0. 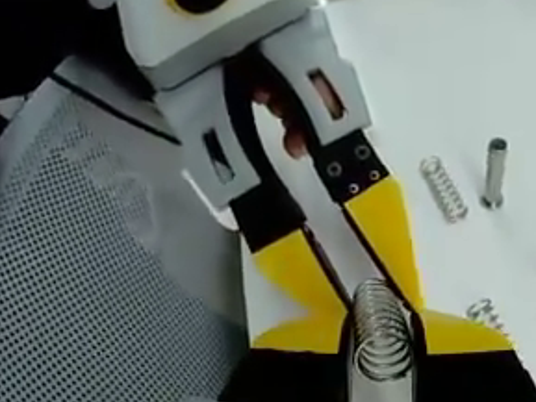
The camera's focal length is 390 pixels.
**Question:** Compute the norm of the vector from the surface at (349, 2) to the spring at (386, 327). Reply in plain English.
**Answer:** They're about 49.6 centimeters apart.

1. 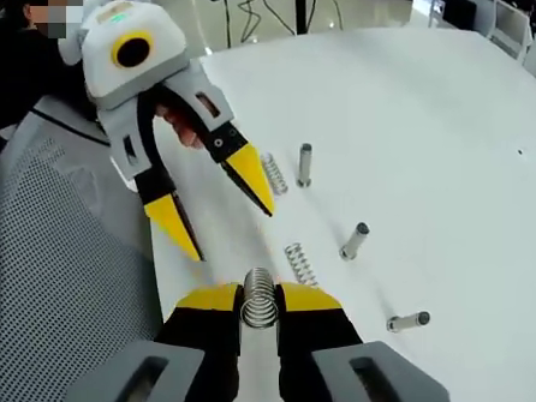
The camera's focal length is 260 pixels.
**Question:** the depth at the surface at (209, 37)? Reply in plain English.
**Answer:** I'd estimate 203.1 centimeters.

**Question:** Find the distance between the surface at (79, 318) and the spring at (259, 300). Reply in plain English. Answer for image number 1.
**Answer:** Estimated: 17.1 centimeters.

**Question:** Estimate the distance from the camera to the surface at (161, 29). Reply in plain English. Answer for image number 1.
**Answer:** 11.8 centimeters from the camera.

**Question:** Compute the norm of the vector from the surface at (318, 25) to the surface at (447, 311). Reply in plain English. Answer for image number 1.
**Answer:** I get 272.6 centimeters.

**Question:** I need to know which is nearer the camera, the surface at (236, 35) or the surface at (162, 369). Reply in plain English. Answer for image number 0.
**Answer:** The surface at (236, 35) is in front.

